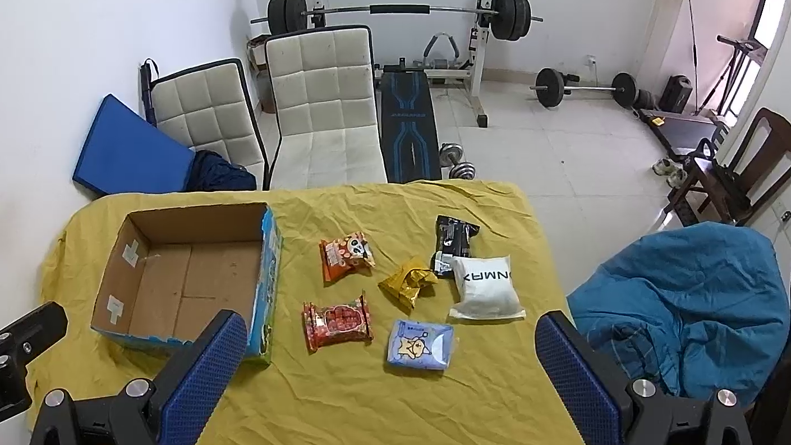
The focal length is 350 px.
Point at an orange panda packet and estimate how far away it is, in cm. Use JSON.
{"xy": [345, 260], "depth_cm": 59.6}
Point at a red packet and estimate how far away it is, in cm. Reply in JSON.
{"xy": [337, 321], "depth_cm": 53.1}
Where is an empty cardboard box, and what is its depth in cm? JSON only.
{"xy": [191, 276], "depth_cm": 59.1}
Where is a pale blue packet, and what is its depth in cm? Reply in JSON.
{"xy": [421, 346], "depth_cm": 49.2}
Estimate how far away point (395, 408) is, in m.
0.46
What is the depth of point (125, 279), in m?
0.53
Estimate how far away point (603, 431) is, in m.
0.07
